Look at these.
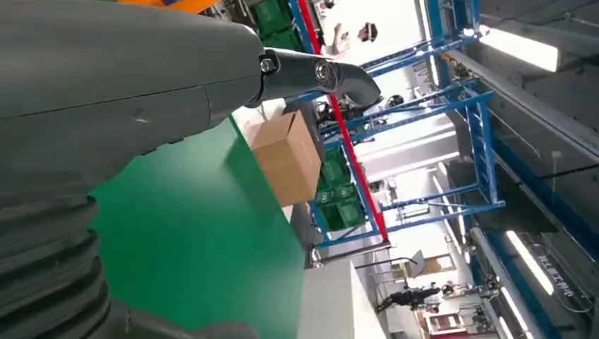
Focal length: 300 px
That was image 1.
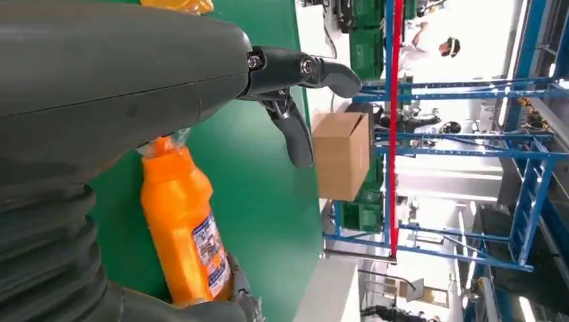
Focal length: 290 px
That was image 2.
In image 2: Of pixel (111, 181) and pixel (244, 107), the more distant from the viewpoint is pixel (244, 107).
